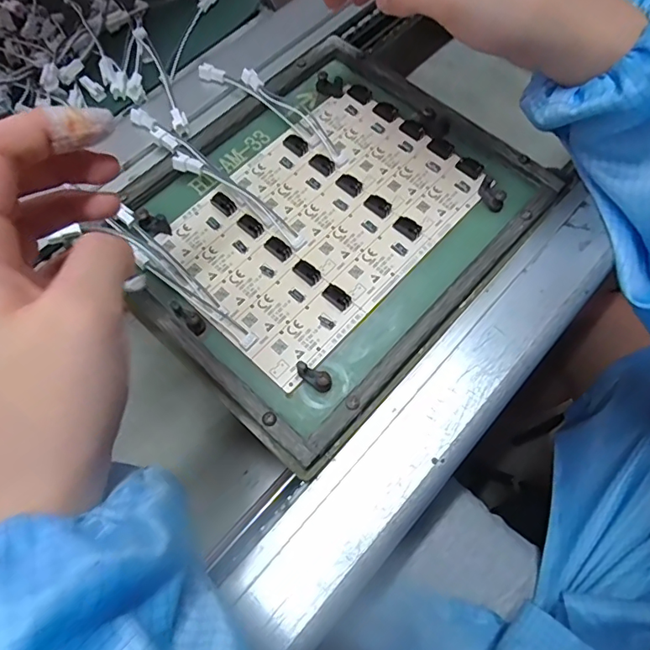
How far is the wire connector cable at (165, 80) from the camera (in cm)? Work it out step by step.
Edges: (137, 24), (186, 135)
True size ≈ 8.4 cm
Size in the image = √((186 − 137)² + (135 − 24)²) = 121 px
Focal length ≈ 500 px
Depth = focal length × true size ÷ size in the image = 500 × 8.4 ÷ 121 = 34.7 cm
